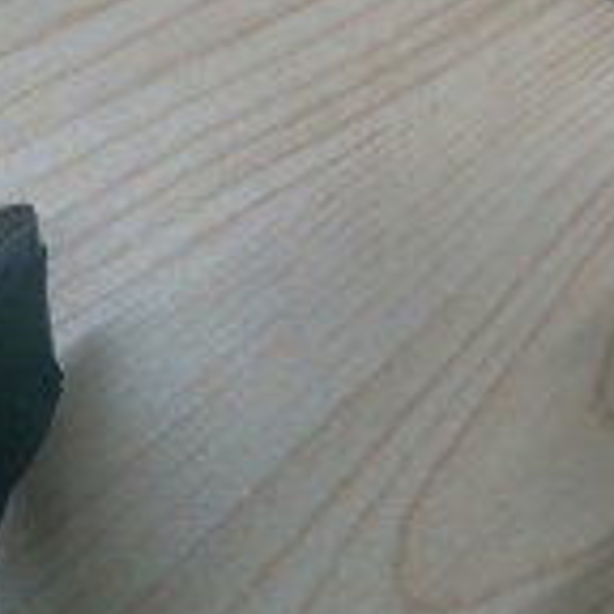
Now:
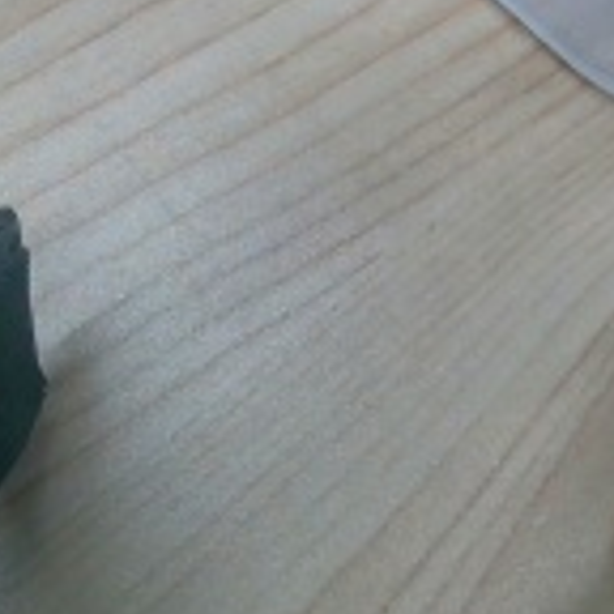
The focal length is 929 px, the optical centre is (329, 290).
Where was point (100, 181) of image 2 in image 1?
[129, 62]
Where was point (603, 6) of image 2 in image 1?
out of view
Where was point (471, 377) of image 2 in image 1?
[471, 236]
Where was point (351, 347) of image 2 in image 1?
[361, 209]
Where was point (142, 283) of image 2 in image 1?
[168, 151]
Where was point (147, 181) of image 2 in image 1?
[172, 62]
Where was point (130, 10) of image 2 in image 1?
out of view
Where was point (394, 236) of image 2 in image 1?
[401, 114]
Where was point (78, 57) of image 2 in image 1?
out of view
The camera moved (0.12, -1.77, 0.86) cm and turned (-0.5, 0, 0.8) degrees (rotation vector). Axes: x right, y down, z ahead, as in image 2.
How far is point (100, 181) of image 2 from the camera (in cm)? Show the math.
Same point in image 1: (129, 62)
Lens distortion: small
Without the rotation = (129, 62) rotated by (0.5, 0, -0.8) degrees = (125, 56)
Shift in y = 56 - 181 = -125 px
Pixels from centre = 56 - 290 = -234 px
Depth = (focal length * move down - pixels from centre * move ahead) / shift = (929 * (-1.77) - (-234) * 0.86) / (-125) = (-1644.33 - (-201.24)) / (-125) = -1443.09 / (-125) = 11.5 cm
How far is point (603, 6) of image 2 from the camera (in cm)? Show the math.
Same point in image 1: out of view, so can't triangulate
Depth ≈ 12.6 cm
